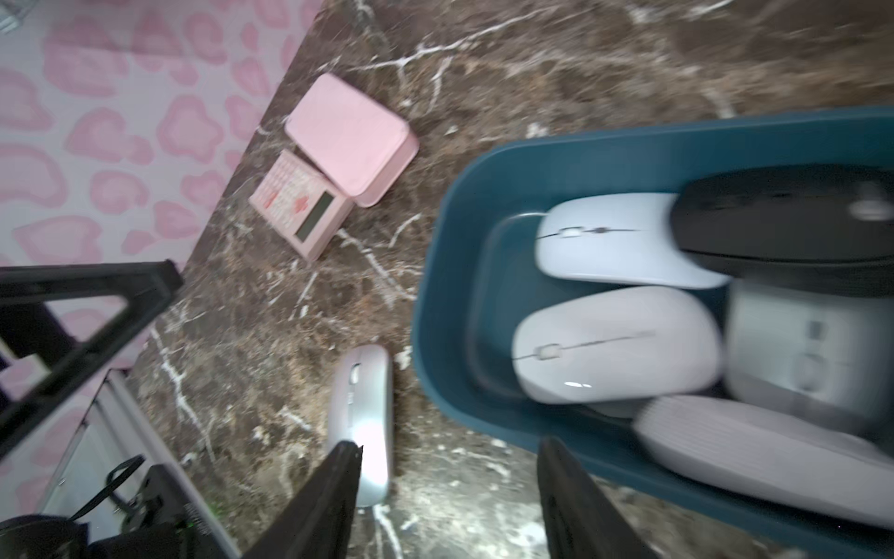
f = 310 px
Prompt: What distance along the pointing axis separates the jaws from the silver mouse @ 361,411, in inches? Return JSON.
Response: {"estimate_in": 4.3}

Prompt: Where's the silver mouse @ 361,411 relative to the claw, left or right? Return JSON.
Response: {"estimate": "left"}

